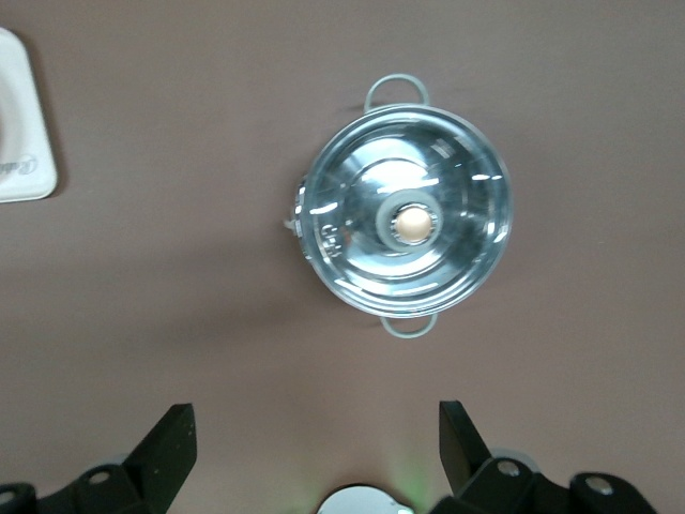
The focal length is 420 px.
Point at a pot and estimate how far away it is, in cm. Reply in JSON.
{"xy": [405, 225], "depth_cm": 42.4}
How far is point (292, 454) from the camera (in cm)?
68.2
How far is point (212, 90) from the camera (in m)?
0.56
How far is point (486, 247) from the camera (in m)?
0.51
